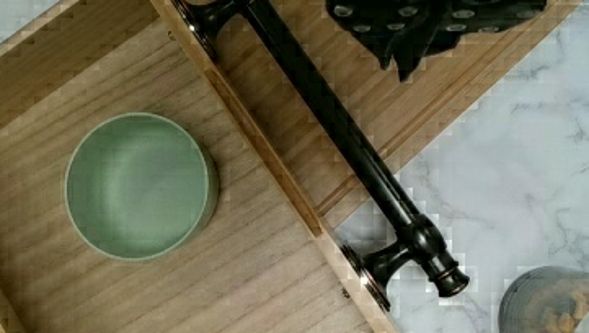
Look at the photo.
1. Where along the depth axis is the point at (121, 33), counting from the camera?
426 millimetres
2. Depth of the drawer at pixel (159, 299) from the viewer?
425 millimetres
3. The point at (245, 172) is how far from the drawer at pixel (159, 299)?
129 millimetres
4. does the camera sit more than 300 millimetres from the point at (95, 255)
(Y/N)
Y
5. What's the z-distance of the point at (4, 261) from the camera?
437 millimetres
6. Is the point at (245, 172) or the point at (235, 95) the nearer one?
The point at (235, 95)
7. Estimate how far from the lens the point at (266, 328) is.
417 millimetres
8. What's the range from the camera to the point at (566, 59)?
437 millimetres
